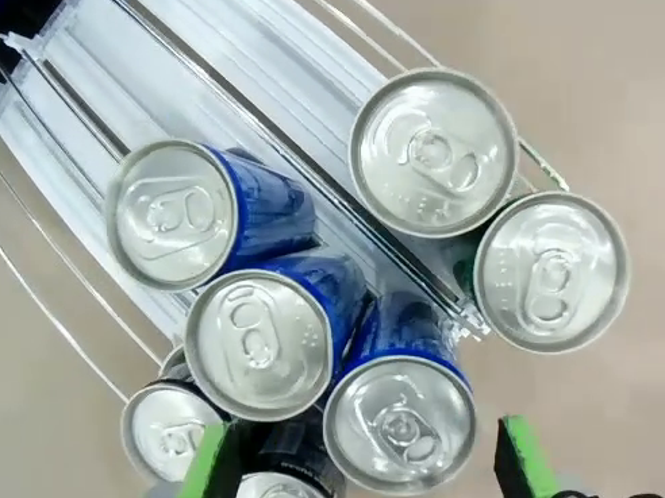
How far are the spot at pixel column 608, row 162 and the spot at pixel column 175, row 56 from each other in cm? No need to be exact.
=> 29
Let me know the depth of the spot at pixel column 202, row 327. (Unit: cm) No need to be exact.
=> 16
Camera distance of the spot at pixel column 550, row 58 in cm? No need to be exact.
=> 26
Tell me how far into the scene the spot at pixel column 175, row 56 sits, measured from the camera. (Unit: cm) No need to be exact.
=> 29
